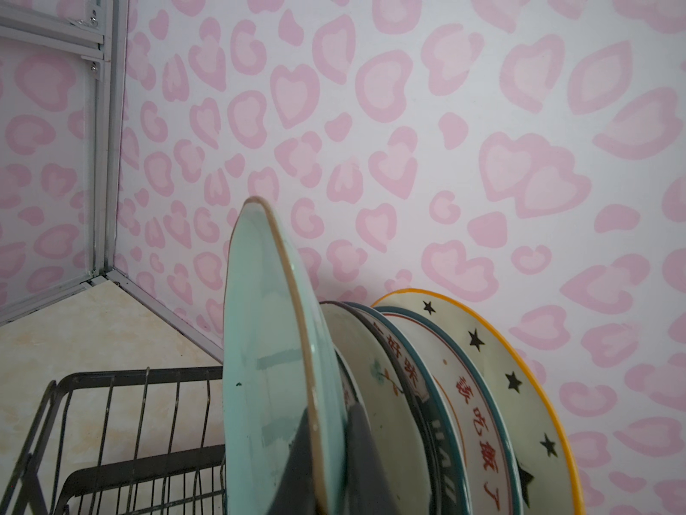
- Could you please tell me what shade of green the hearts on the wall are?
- They're pink, not green.
- Report the depth value at the orange-rimmed cream plate seen at (x=497, y=357). (Unit: cm)
- 18.9 cm
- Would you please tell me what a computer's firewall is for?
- Blocking unwanted network traffic
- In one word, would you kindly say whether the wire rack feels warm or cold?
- Unknown
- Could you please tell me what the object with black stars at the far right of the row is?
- It is a plate.
